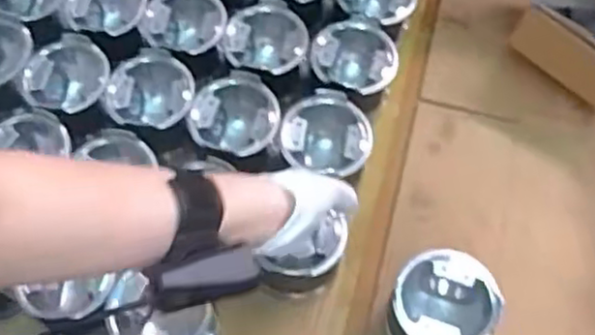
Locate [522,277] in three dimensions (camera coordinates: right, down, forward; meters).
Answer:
(0.251, 0.122, 0.774)

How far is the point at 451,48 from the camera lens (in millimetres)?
901

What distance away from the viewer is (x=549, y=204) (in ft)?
2.65

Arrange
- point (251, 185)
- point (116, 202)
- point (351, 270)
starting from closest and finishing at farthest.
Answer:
point (116, 202)
point (251, 185)
point (351, 270)

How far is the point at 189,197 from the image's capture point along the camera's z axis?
0.48 m

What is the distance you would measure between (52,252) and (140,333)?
291 millimetres

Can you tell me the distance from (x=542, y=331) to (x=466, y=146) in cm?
22.6

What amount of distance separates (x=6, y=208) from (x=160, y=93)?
43.1cm

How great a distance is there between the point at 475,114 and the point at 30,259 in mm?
589

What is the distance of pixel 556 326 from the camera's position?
75.0 centimetres

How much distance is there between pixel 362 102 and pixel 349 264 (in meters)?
0.19

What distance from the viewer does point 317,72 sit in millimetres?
768

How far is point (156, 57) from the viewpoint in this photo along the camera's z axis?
77.5 cm

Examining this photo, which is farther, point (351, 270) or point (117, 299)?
point (351, 270)

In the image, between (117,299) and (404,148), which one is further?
(404,148)

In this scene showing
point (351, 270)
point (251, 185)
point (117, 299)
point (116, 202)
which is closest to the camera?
point (116, 202)

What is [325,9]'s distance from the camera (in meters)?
0.83

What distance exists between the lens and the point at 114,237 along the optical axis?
1.431ft

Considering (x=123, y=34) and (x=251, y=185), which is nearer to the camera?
(x=251, y=185)

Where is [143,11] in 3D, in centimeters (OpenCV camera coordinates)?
(-18.5, -18.7, 81.4)

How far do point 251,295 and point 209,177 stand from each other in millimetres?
296

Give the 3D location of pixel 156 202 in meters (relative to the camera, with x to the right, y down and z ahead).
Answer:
(-0.094, 0.023, 0.453)

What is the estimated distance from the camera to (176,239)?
46.4cm
